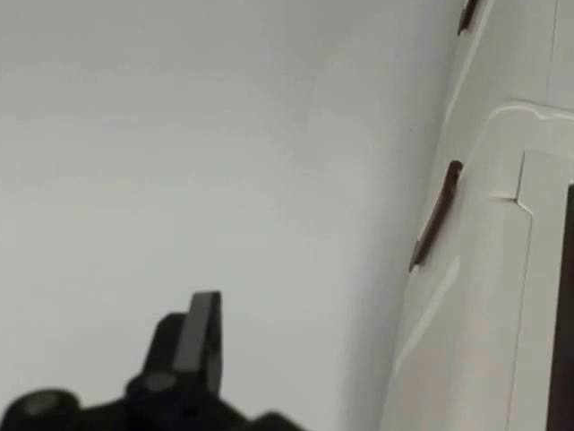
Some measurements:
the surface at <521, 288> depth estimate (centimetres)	32
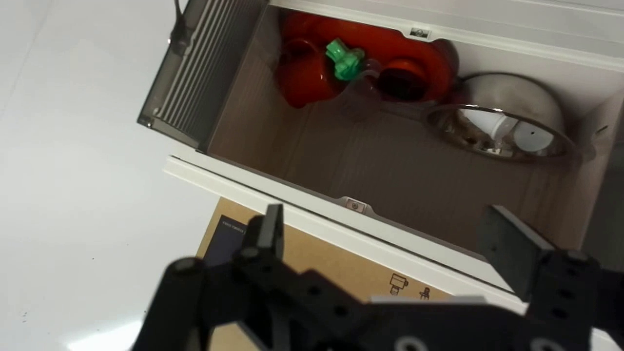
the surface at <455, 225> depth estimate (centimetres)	58
